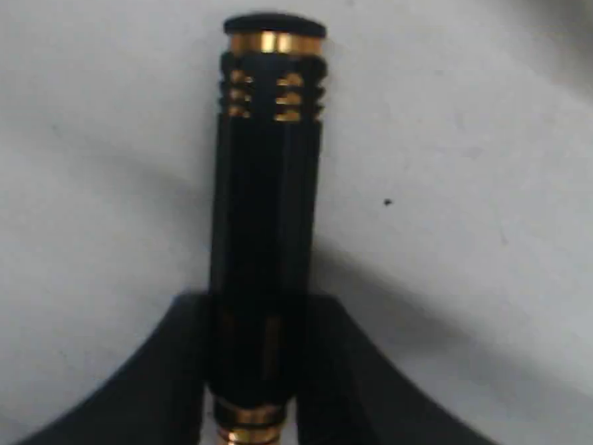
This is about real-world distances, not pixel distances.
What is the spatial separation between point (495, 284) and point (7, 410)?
0.330ft

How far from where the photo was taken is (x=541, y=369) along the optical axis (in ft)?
0.40

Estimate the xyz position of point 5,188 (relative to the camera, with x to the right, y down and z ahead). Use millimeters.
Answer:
(-55, -7, 110)

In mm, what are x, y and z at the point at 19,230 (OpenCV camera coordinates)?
(-53, 2, 112)

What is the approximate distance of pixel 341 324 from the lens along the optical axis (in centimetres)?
10.3

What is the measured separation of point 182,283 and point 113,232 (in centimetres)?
1.7

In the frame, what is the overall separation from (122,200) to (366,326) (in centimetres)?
5.3

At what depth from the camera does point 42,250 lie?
113mm

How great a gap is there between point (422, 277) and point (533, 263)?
0.067 ft

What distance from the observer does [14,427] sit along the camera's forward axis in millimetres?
121

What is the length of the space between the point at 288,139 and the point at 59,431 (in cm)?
5.6

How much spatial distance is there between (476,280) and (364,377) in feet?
0.13

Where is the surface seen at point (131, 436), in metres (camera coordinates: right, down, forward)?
(-0.019, 0.024, 0.066)

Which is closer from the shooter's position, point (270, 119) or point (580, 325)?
point (270, 119)

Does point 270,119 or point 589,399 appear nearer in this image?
point 270,119

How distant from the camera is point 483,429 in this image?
0.12 m

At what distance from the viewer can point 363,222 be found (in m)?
0.11

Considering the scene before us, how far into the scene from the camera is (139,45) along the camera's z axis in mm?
105

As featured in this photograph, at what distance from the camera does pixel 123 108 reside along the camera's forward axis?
108 millimetres

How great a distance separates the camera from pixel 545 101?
110 millimetres
